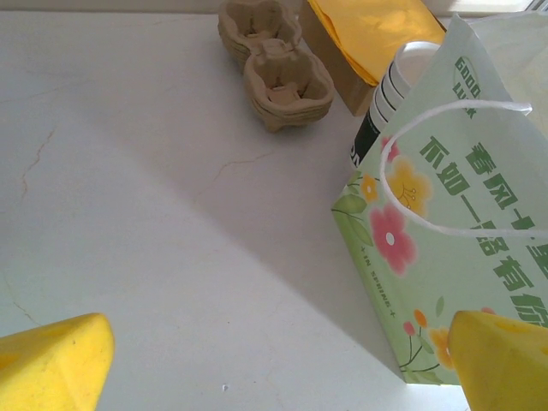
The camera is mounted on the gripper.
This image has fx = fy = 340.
- Would the test x > width / 2 evaluate to true for the bag at (440, 216)? Return JSON.
- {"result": "yes"}
- Turned upside down by a half turn, would the image show the bag at (440, 216) in its right half? Return JSON.
- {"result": "no"}
